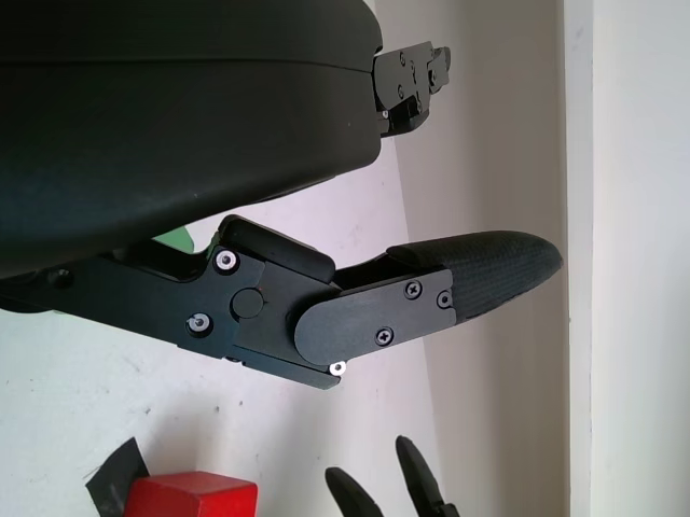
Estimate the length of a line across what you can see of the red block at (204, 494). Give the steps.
Physical size ≈ 5.9 cm
Edge pixels: (129, 494), (257, 494)
Size in pixels = 257 - 129 = 128 px
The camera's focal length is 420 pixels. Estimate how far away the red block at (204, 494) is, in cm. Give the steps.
Depth = focal length · physical size / size in pixels = 420 · 5.9 / 128 = 19.4 cm
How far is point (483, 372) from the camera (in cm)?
66.0
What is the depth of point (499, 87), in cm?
53.0
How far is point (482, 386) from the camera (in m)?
0.67
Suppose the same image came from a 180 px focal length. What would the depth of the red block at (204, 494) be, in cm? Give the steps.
Depth = focal length · physical size / size in pixels = 180 · 5.9 / 128 = 8.3 cm
